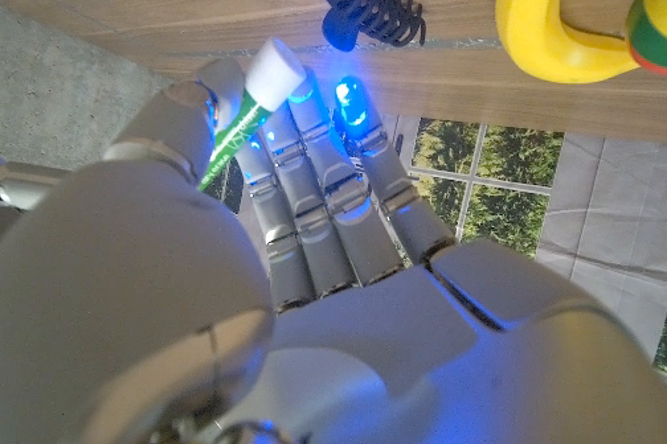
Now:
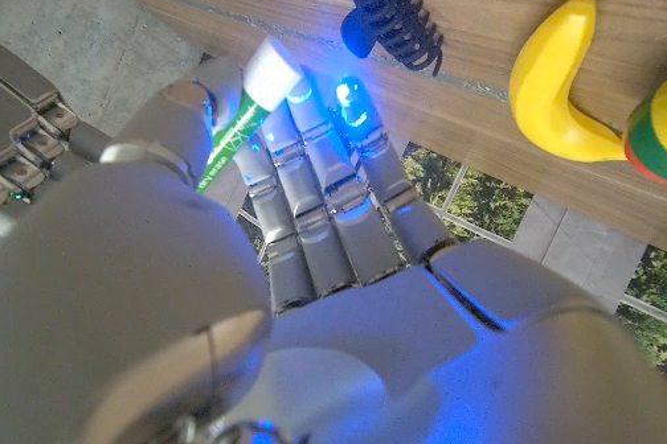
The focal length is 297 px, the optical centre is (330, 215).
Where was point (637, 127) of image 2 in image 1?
[636, 26]
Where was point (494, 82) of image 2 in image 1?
[484, 32]
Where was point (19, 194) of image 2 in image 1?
hidden
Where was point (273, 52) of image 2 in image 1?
moved
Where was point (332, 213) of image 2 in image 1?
moved
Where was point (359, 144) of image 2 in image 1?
moved
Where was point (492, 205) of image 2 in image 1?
[522, 156]
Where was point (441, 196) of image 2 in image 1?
[466, 161]
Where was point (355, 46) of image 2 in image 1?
[339, 43]
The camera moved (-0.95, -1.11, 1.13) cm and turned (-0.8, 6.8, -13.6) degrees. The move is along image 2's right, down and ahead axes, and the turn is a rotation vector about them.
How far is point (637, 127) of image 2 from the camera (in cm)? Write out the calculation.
Same point in image 1: (636, 26)
Lens distortion: small, but non-square pixels can throw off triangulation
Depth ~ 16.2 cm
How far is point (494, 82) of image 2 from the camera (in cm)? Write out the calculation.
Same point in image 1: (484, 32)
Lens distortion: small, but non-square pixels can throw off triangulation
Depth ~ 26.8 cm
